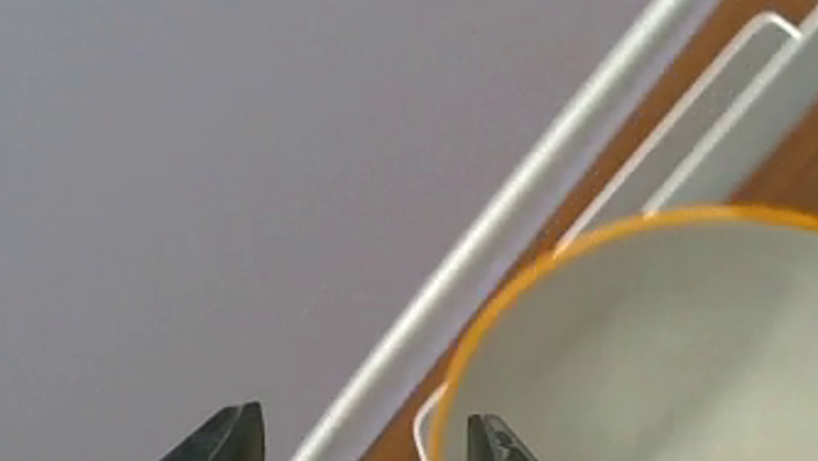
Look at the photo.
[request] Would you need to add to the dish rack @ <772, 74>'s x-coordinate to reach the centre's x?
[reply] no
[request] The white bowl @ <767, 391> never gets reached by a sideways scan starting at the image centre if the scan goes which way, left or right?
[reply] left
